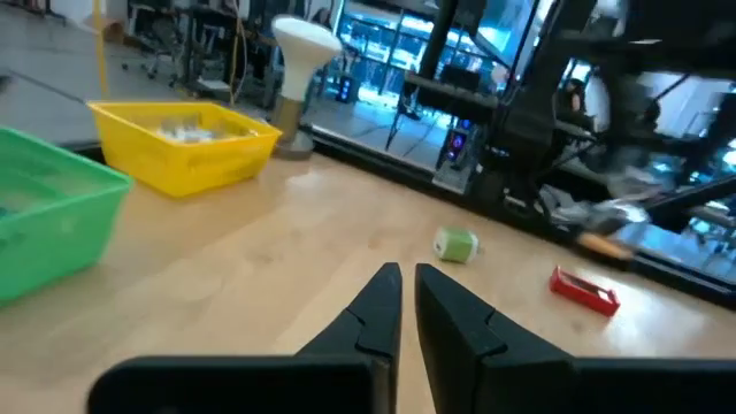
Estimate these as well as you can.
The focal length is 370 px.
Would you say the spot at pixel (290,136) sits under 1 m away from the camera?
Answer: yes
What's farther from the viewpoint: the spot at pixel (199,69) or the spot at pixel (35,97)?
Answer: the spot at pixel (199,69)
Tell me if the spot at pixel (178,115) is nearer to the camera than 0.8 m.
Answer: yes
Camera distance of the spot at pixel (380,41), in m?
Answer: roughly 4.48 m
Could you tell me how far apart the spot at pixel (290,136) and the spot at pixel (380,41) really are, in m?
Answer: roughly 4.39 m
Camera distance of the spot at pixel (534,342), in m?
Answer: roughly 0.06 m
